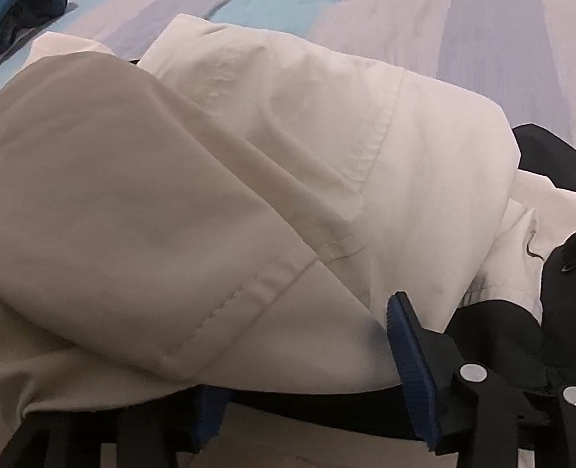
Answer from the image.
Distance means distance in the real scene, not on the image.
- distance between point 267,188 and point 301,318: 44mm.
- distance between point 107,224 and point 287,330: 49mm.
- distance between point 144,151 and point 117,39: 433mm.
